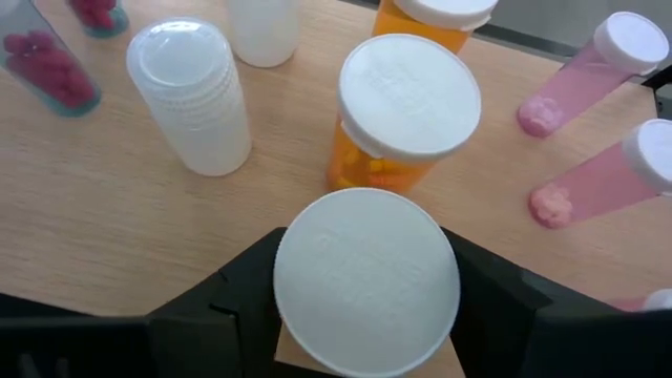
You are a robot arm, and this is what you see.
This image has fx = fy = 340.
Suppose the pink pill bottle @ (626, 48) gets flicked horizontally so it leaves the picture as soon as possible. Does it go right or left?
Right

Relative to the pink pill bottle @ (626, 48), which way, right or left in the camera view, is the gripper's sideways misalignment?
Left

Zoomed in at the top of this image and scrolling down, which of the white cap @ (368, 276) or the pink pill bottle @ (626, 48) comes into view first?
The pink pill bottle

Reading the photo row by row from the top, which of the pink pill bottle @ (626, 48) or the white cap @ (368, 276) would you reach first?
The pink pill bottle

